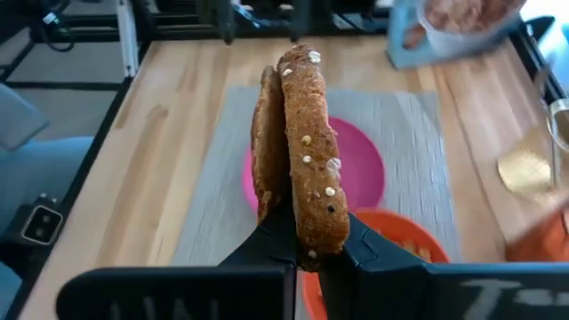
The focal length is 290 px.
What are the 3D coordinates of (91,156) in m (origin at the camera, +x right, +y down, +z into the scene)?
(-0.320, -0.003, 0.478)

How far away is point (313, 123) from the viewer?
0.277ft

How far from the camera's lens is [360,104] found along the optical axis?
493 millimetres

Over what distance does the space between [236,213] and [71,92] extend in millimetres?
2030

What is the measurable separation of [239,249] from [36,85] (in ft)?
8.39

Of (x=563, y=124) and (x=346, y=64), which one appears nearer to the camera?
(x=563, y=124)

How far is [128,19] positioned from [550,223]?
714 millimetres

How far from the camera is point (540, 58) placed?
497 millimetres

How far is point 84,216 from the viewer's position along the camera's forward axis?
0.42 meters

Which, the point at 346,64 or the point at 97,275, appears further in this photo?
the point at 346,64

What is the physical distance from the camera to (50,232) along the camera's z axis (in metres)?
0.39

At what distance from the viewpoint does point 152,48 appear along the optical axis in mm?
623

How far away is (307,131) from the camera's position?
0.08 meters

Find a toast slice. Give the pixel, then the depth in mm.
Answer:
(302, 141), 82 mm

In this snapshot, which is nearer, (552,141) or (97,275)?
(97,275)

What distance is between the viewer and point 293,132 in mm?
85

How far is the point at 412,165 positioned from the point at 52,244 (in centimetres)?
52.4

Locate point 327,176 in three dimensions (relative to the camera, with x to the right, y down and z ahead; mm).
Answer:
(12, 5, 77)
